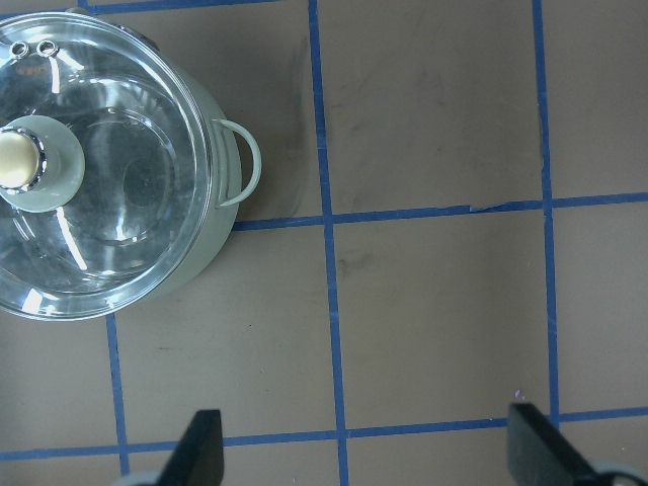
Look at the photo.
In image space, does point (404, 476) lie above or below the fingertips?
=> Below
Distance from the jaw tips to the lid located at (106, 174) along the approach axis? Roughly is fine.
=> ~30 centimeters
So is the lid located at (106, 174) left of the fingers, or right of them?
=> Left
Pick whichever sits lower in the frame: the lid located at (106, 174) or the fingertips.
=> The fingertips
